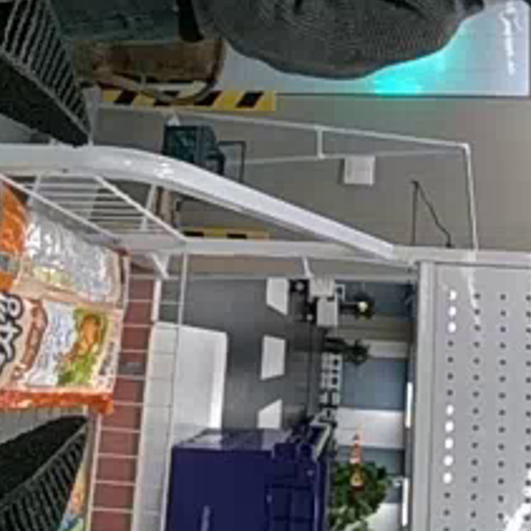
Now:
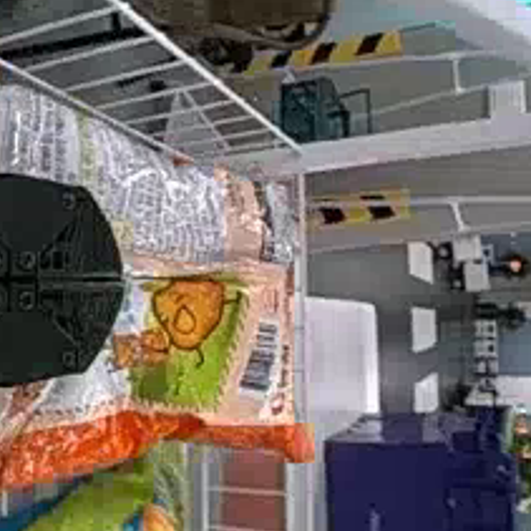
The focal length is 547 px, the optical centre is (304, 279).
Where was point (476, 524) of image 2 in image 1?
[287, 517]
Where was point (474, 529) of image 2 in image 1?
[284, 521]
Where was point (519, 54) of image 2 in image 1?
[300, 231]
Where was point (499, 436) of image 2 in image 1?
[312, 447]
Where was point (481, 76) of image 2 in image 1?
[341, 147]
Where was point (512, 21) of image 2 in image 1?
[294, 221]
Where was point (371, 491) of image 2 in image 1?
[205, 490]
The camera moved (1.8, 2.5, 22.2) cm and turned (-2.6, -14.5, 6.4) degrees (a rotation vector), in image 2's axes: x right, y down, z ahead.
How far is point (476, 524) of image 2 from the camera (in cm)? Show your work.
In image 1: (287, 517)
Lens distortion: small
With the camera's turn undone = (287, 517) rotated by (2.6, 14.5, -6.4) degrees = (452, 487)
Disparity in y = 487 - 524 = -37 px
Pixels from centre = 487 - 279 = 208 px
Depth = (focal length * move down - pixels from centre * move ahead) / disparity = (547 * 2.5 - 208 * 22.2) / (-37) = (1367.5 - 4617.6) / (-37) = -3250.1 / (-37) = 87.8 cm
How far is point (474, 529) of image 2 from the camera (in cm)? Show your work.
In image 1: (284, 521)
Lens distortion: small
With the camera's turn undone = (284, 521) rotated by (2.6, 14.5, -6.4) degrees = (450, 491)
Disparity in y = 491 - 529 = -38 px
Pixels from centre = 491 - 279 = 212 px
Depth = (focal length * move down - pixels from centre * move ahead) / disparity = (547 * 2.5 - 212 * 22.2) / (-38) = (1367.5 - 4706.4) / (-38) = -3338.9 / (-38) = 87.9 cm
